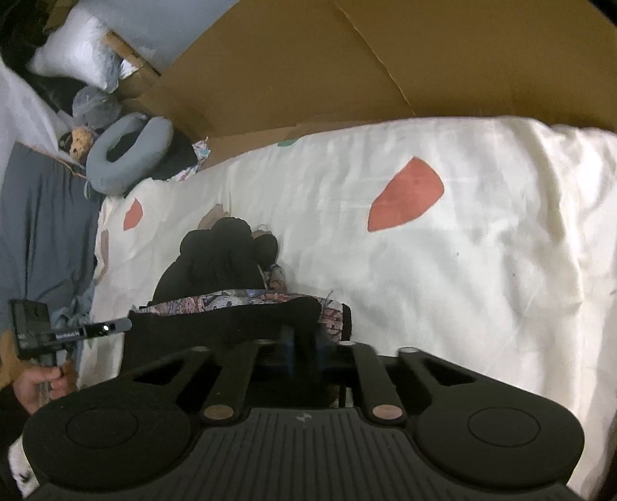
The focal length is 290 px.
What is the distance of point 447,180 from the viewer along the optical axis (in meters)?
0.197

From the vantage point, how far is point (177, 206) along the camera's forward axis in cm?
48.4

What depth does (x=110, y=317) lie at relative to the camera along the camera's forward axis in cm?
47.8

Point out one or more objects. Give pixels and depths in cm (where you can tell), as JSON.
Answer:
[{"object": "white bedsheet", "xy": [481, 278], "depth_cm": 15.3}, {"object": "black garment", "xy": [216, 328]}, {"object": "grey neck pillow", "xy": [127, 153], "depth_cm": 55.2}, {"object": "patterned inner band", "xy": [246, 300]}]

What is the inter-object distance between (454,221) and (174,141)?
2.170 ft

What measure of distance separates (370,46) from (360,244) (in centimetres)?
19.5

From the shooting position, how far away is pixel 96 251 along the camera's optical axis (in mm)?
647

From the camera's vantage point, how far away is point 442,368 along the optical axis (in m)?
0.074

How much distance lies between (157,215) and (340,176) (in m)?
0.403

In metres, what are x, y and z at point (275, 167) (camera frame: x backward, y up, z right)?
(-0.356, 0.120, -0.039)

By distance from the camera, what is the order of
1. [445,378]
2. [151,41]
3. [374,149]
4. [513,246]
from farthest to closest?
1. [151,41]
2. [374,149]
3. [513,246]
4. [445,378]

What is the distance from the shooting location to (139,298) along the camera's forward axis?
42.7cm

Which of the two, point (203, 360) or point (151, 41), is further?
point (151, 41)

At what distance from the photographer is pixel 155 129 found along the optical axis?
0.565m

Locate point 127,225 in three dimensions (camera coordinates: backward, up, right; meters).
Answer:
(-0.541, 0.077, -0.396)

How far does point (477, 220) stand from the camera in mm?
169

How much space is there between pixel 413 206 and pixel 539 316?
0.411 feet

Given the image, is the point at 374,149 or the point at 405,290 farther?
the point at 374,149
